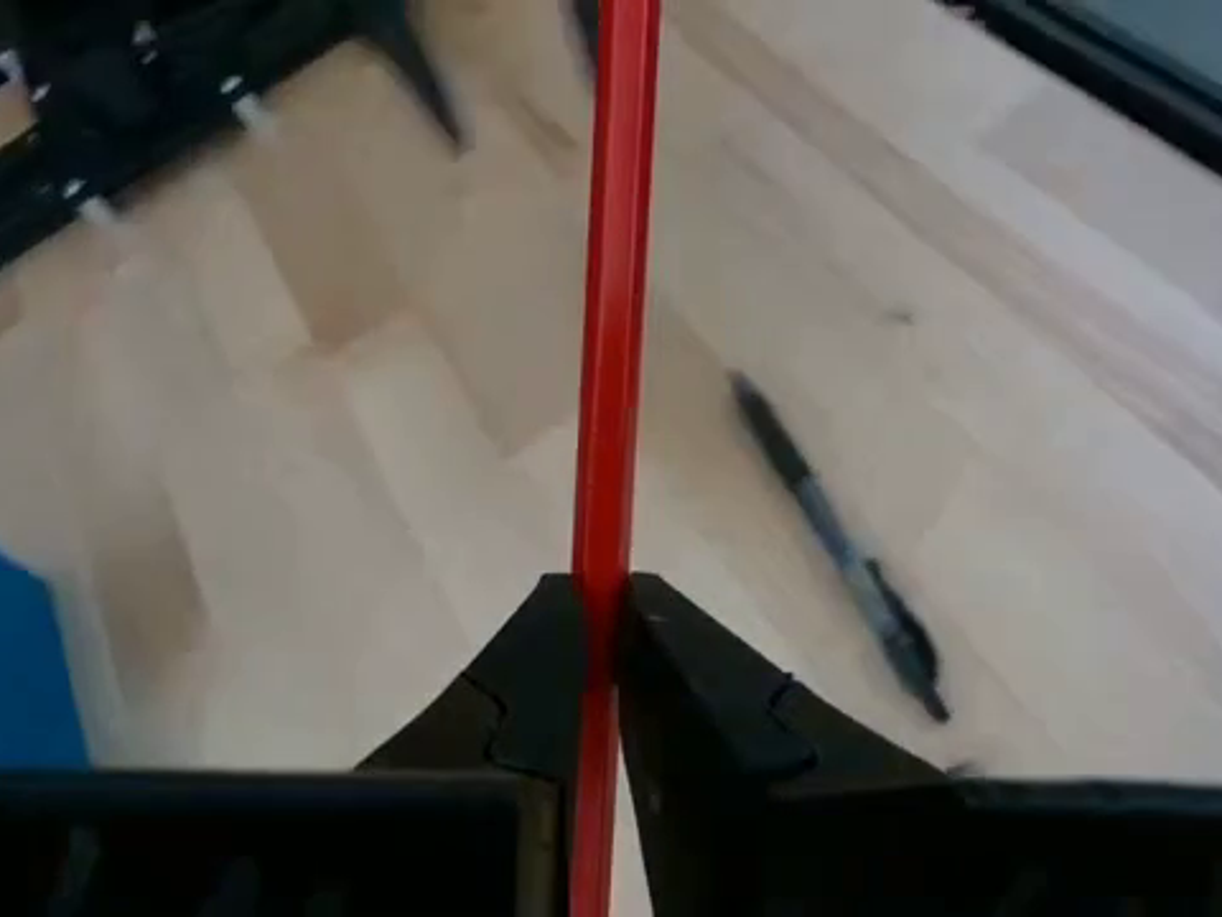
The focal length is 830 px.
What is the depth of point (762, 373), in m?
0.322
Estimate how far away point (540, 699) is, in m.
0.069
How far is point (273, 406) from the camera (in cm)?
38.4
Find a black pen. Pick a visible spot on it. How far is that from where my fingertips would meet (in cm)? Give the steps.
Where the fingertips would meet: at (600, 611), depth ~ 11.0 cm
Black pen: at (892, 622), depth ~ 26.7 cm
Ahead = object depth - fingertip depth = 26.7 - 11.0 = 15.7 cm
Right of the fingertips ~ 11.0 cm
Down from the fingertips ~ 3.2 cm
Straight-line distance = sqrt(ahead**2 + right**2 + down**2) = sqrt(15.7**2 + 11.0**2 + 3.2**2) = 19.4 cm
